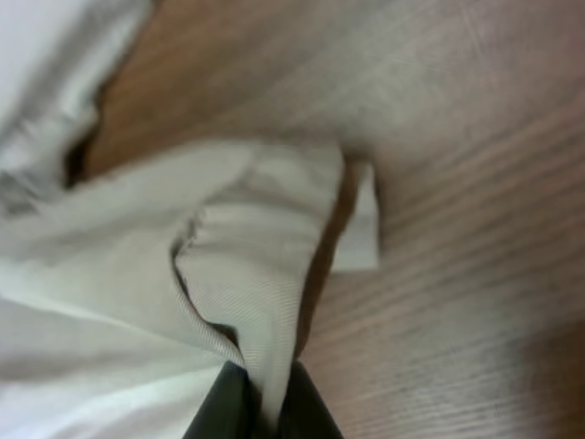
Question: Which has the lower depth value, point (44, 178) or point (260, 95)? Answer in JSON.
Answer: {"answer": "point (260, 95)"}

Question: Point (489, 279) to point (112, 120), how far in inches? No need to be exact. Answer in JSON.
Answer: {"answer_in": 10}

Question: camera distance: point (489, 279) less than point (112, 120)? Answer in JSON.
Answer: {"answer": true}

Question: farther from camera: point (504, 199) or point (110, 152)? Answer in JSON.
Answer: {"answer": "point (110, 152)"}

Question: Can you tell how far point (405, 398) is from the camera in inches? No need to be exact. Answer in JSON.
Answer: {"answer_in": 11}

